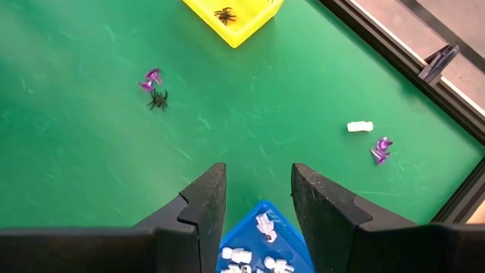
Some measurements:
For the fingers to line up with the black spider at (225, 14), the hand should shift 3 cm left.
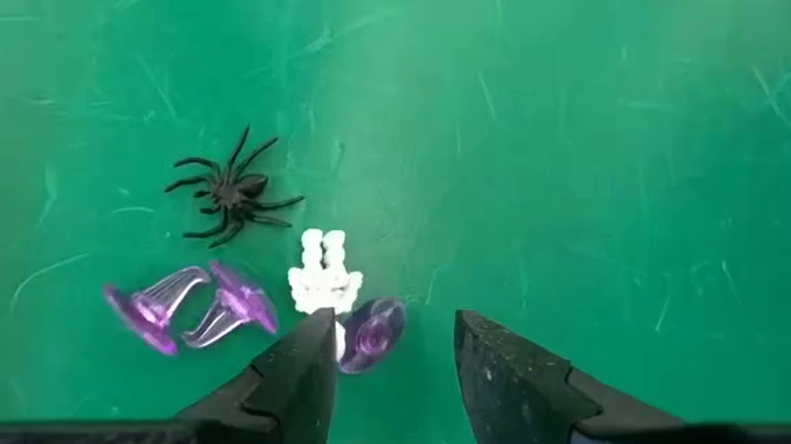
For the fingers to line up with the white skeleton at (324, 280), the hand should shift 2 cm left.
